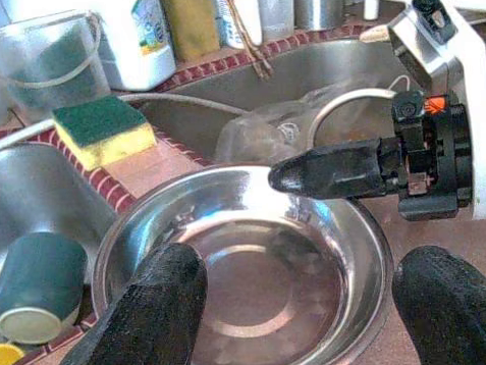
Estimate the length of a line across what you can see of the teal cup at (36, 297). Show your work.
Real size ≈ 11.3 cm
Endpoints: (24, 343), (54, 234)
Size in pixels = √((54 − 24)² + (343 − 234)²) = 113 px
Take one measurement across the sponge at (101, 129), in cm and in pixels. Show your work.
Real size ≈ 7.6 cm
Endpoints: (64, 142), (143, 116)
Size in pixels = √((143 − 64)² + (142 − 116)²) = 83 px
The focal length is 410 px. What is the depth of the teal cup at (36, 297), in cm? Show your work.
Depth = focal length × real size / size in pixels = 410 × 11.3 / 113 = 41.0 cm
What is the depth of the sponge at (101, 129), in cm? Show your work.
Depth = focal length × real size / size in pixels = 410 × 7.6 / 83 = 37.5 cm
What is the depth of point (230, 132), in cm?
52.1
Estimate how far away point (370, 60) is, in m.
0.64
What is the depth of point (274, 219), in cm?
25.7
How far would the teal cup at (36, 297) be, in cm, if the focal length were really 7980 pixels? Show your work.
Depth = focal length × real size / size in pixels = 7980 × 11.3 / 113 = 798.0 cm
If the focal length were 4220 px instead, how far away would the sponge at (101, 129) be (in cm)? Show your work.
Depth = focal length × real size / size in pixels = 4220 × 7.6 / 83 = 386.4 cm
